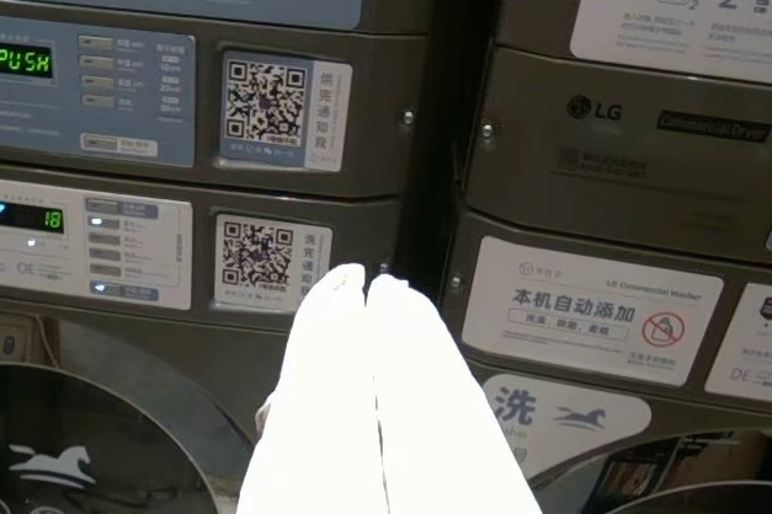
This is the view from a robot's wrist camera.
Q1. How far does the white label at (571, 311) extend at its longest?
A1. 19.0 centimeters

